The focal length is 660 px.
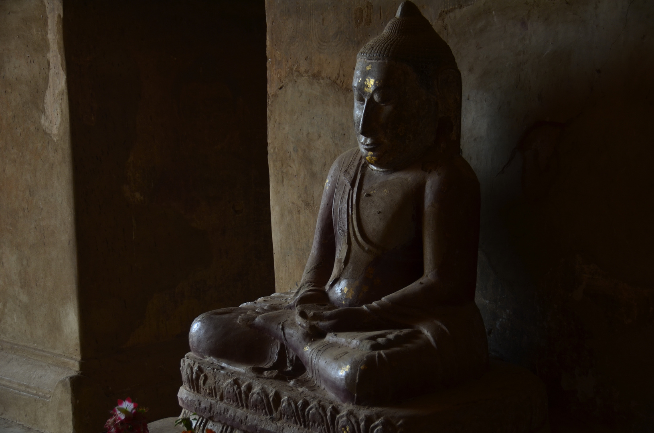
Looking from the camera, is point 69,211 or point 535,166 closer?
point 535,166

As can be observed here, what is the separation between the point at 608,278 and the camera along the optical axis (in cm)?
237

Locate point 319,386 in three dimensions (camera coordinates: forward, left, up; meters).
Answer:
(2.18, 0.02, -0.56)

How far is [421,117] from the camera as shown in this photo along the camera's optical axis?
2.42 m

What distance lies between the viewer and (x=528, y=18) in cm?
260

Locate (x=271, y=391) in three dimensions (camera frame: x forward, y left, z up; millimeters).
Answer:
(2219, 188, -588)

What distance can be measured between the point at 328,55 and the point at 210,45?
6.22 ft

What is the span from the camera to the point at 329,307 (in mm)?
2426

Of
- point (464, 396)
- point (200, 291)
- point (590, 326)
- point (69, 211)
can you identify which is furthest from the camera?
point (200, 291)

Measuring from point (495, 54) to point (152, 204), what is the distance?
2.78 meters

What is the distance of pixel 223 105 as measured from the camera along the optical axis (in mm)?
5023

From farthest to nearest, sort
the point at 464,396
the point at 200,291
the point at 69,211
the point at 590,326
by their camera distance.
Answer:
the point at 200,291 → the point at 69,211 → the point at 590,326 → the point at 464,396

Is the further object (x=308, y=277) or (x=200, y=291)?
(x=200, y=291)

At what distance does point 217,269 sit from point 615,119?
3.38m

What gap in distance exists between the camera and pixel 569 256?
249cm

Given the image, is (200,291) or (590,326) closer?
(590,326)

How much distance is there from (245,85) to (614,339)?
11.7 ft

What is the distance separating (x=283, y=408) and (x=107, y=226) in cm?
262

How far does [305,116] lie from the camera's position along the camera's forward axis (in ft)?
11.3

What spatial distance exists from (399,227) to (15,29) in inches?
126

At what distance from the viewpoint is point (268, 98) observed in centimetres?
369

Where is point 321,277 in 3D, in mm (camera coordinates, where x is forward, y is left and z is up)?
(2701, 23, -251)

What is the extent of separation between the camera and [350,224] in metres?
2.58
